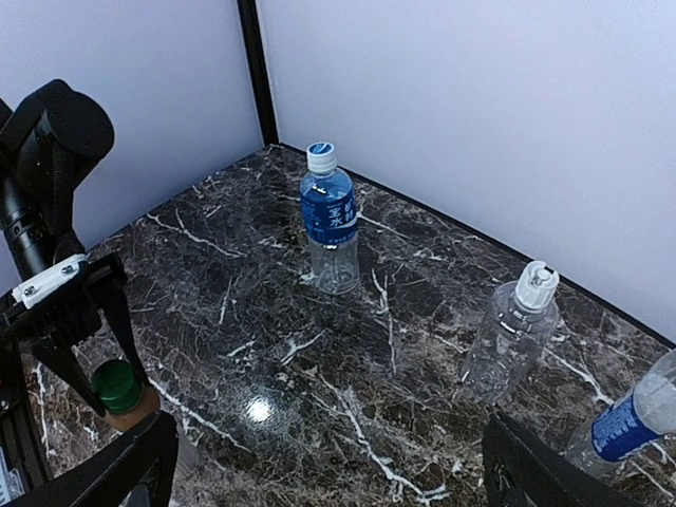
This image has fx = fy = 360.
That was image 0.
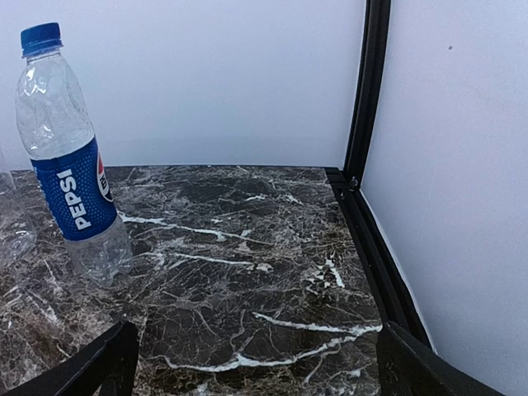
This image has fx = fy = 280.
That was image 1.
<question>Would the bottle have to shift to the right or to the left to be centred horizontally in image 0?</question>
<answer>left</answer>
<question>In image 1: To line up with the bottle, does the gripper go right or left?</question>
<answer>left</answer>
